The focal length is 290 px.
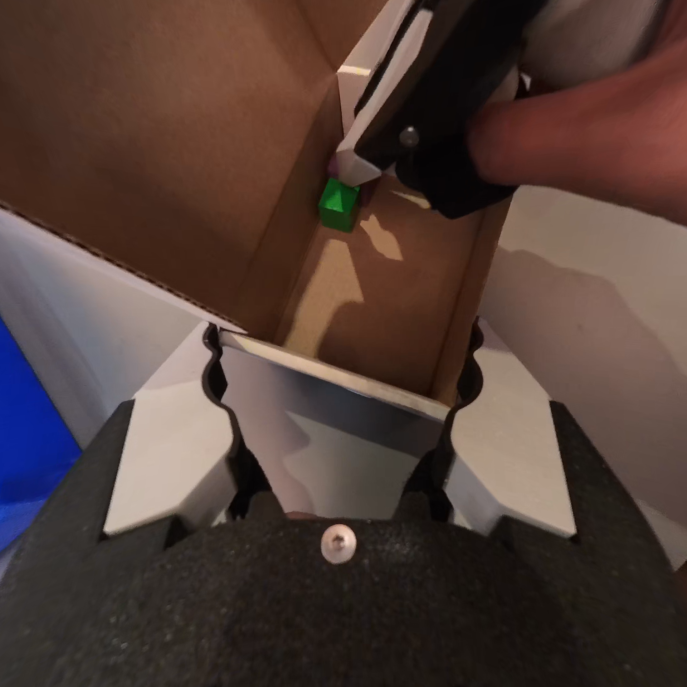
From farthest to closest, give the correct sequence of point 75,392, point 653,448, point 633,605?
point 75,392 → point 653,448 → point 633,605

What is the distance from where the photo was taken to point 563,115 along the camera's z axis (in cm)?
6.7

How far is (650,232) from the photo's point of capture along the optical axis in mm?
174

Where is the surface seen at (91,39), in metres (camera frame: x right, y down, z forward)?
(-0.070, -0.084, 0.080)

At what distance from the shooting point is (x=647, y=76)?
5.7 cm

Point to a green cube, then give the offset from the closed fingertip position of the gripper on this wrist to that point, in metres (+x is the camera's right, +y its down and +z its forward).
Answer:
(338, 206), offset (-0.003, -0.066, 0.016)

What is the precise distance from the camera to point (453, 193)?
11.5 cm

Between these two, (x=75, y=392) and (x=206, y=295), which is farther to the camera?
(x=75, y=392)

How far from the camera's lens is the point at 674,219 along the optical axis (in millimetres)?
65

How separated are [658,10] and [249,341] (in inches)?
5.63

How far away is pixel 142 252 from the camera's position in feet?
0.32

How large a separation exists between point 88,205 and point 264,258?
6.7 cm

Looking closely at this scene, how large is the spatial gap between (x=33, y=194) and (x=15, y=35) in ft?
0.12

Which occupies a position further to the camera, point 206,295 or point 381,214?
point 381,214

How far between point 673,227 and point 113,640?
0.29 m

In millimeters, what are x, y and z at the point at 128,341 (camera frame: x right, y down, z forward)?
(-138, -1, 185)

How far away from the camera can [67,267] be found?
200 millimetres

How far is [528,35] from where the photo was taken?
0.07 metres
